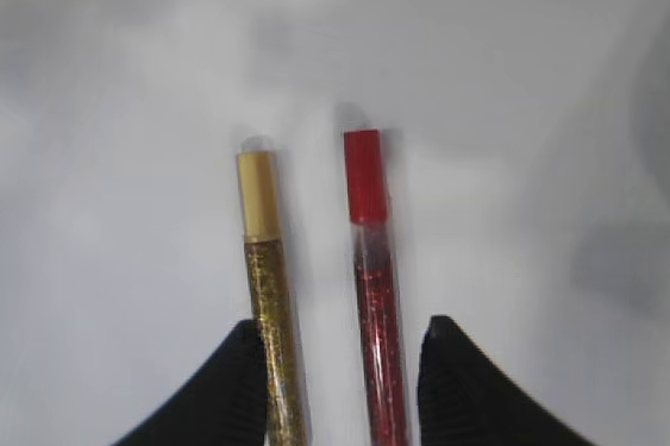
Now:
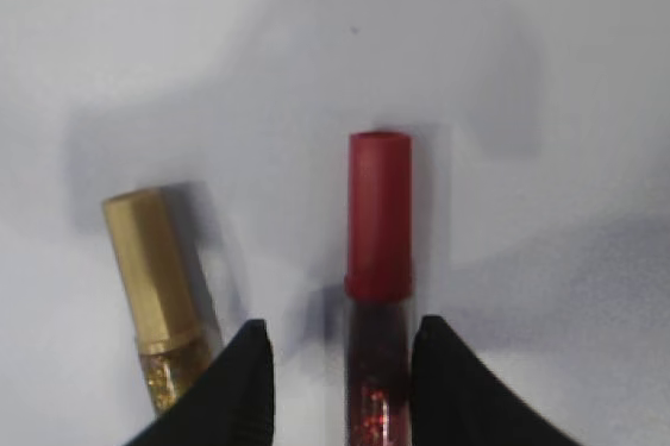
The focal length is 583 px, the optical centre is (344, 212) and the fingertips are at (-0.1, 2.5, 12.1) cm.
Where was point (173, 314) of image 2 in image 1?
[268, 221]
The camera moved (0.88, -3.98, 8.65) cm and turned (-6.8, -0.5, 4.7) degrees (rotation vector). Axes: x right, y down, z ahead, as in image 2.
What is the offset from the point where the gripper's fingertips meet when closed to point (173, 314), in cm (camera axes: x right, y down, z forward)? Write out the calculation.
Match in image 1: (268, 221)
Lens distortion: small
With the camera's turn undone = (268, 221) rotated by (6.8, 0.5, -4.7) degrees = (271, 158)
Parallax in y = 158 - 314 = -156 px
Pixels from centre = 158 - 212 = -54 px
Depth = (focal length * move down - pixels from centre * move ahead) / parallax = (583 * (-3.98) - (-54) * 8.65) / (-156) = (-2320.34 - (-467.1)) / (-156) = -1853.24 / (-156) = 11.9 cm
Right of the camera = (x - centre x) * depth / focal length = (173 - 344) * 11.9 / 583 = -3.5 cm
Down from the camera = (y - centre y) * depth / focal length = (314 - 212) * 11.9 / 583 = 2.1 cm
From the fingertips = (right, down, depth) - fingertips = (-3.5, 2.1, 11.9) - (-0.1, 2.5, 12.1) = (-3.4, -0.4, -0.2) cm
Would closing now pinch that exact spot? maybe
